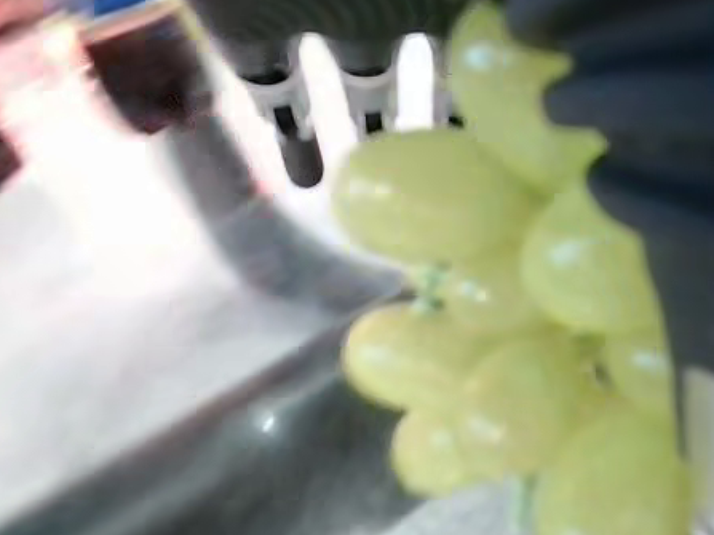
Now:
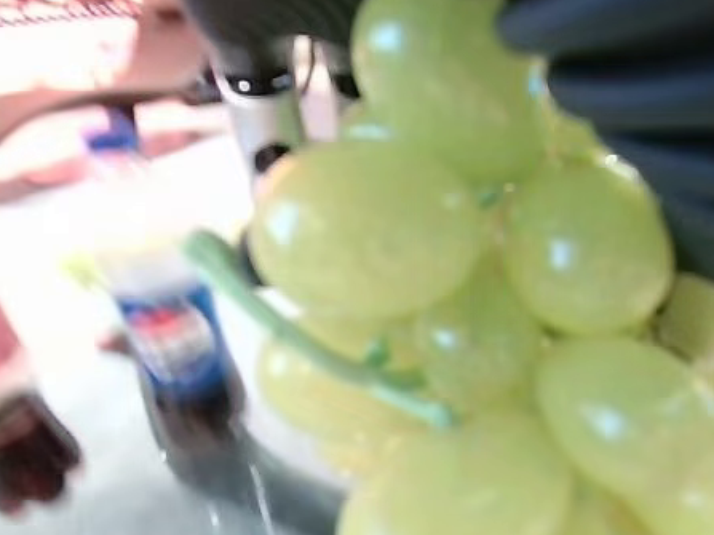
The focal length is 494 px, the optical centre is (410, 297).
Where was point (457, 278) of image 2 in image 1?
moved
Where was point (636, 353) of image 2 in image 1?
moved
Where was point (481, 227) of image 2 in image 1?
moved
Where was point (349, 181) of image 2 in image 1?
moved
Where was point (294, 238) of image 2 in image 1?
moved
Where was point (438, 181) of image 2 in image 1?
moved
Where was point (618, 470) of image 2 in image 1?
moved
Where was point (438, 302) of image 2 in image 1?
moved
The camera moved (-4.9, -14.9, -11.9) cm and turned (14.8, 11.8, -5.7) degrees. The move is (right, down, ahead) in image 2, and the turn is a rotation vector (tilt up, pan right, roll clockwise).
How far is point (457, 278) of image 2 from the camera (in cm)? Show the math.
In image 1: it moved, so can't triangulate
Depth ≈ 8.2 cm
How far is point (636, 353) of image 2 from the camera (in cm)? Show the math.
In image 1: it moved, so can't triangulate
Depth ≈ 8.4 cm
